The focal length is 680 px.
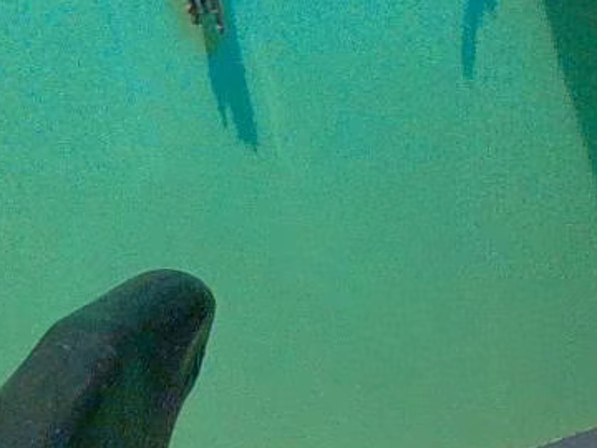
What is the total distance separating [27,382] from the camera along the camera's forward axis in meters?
0.07

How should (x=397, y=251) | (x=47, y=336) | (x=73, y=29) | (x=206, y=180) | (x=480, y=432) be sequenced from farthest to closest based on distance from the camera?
(x=480, y=432) → (x=397, y=251) → (x=206, y=180) → (x=73, y=29) → (x=47, y=336)

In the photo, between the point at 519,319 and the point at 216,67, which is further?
the point at 519,319

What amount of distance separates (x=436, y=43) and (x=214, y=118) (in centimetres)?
8.0

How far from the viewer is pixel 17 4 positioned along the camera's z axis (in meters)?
0.20

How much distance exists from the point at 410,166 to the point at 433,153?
0.033 ft

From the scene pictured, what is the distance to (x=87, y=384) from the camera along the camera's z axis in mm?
70

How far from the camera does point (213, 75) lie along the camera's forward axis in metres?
0.22

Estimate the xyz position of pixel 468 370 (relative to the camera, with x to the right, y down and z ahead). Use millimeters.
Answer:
(77, 66, 299)

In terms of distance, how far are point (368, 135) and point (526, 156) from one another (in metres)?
0.07

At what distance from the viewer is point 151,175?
226 millimetres

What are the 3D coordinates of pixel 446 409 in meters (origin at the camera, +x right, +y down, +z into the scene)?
(0.069, 0.086, 0.306)

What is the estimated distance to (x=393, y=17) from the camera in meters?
0.23

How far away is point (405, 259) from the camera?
265mm

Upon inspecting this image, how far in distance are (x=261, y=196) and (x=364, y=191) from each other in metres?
0.04

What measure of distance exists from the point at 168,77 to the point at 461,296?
148mm

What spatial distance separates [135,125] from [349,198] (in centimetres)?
7.8

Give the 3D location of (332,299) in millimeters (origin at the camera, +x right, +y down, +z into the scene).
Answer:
(14, 30, 264)

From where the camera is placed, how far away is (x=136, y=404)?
0.08 meters

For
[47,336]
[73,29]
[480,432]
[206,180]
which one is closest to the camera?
[47,336]

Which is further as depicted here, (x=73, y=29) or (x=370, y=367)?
(x=370, y=367)

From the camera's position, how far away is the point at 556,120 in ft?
0.84

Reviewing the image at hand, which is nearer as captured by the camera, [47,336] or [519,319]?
[47,336]
